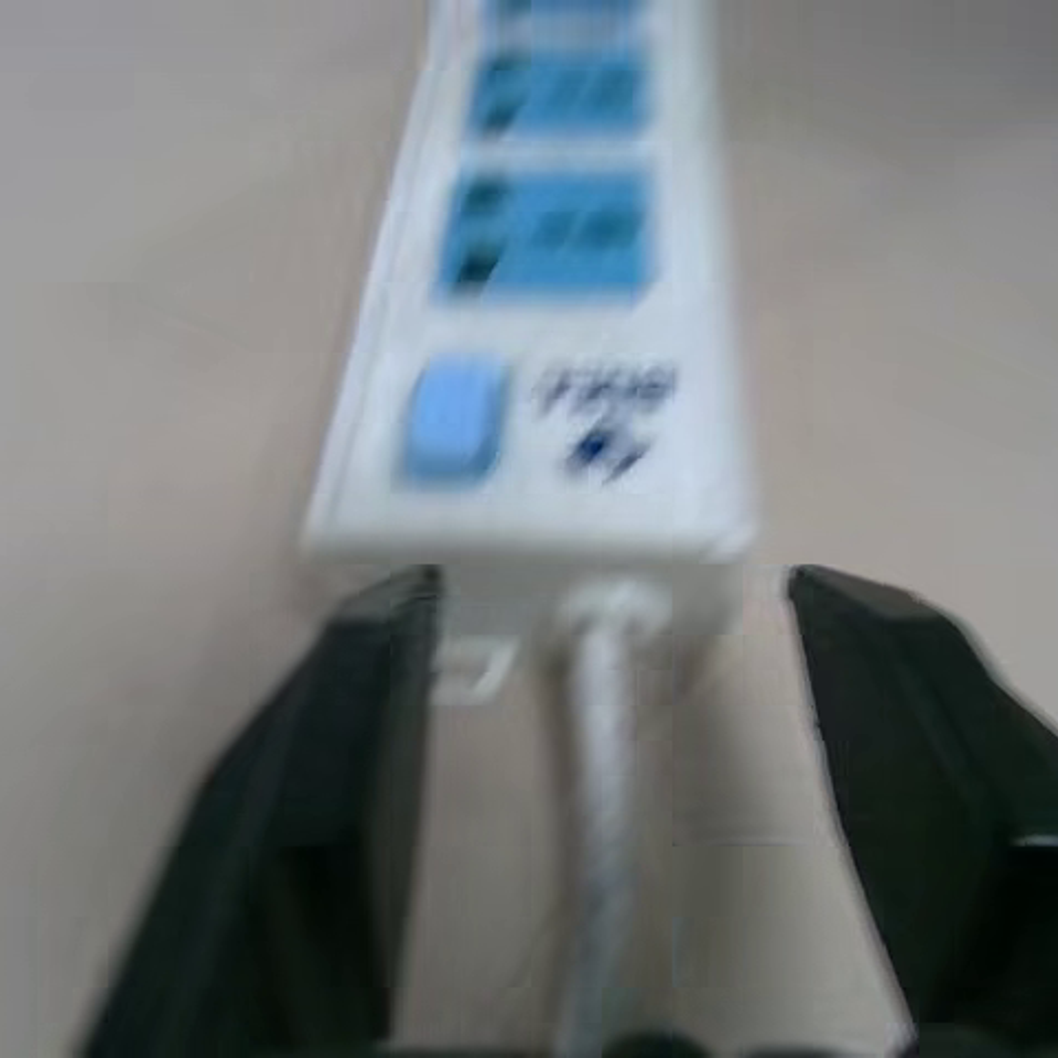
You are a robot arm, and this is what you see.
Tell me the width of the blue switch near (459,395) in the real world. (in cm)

It's about 1.4cm across.

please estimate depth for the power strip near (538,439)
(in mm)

133mm, roughly.

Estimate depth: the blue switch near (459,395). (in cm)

Approximately 13.3cm.

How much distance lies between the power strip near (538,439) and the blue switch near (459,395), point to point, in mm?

Somewhere around 14mm.

